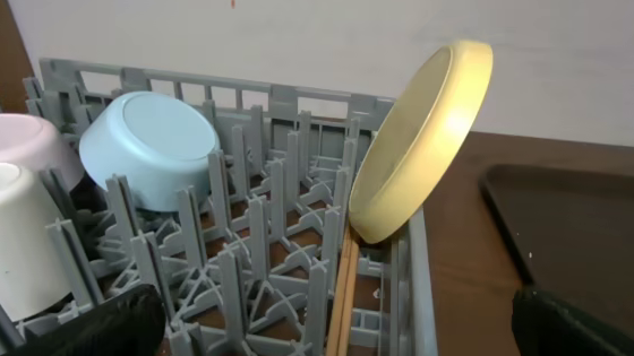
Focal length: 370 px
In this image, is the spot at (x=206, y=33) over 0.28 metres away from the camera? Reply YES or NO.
YES

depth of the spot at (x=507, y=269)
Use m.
Looks like 0.334 metres.

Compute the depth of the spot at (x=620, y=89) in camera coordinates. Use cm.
54.5 centimetres or so.

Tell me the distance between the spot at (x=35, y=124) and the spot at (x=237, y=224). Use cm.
~19.3 centimetres

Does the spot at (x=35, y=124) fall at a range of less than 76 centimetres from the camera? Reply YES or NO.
YES

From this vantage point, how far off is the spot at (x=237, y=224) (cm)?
It's about 35.2 centimetres away.

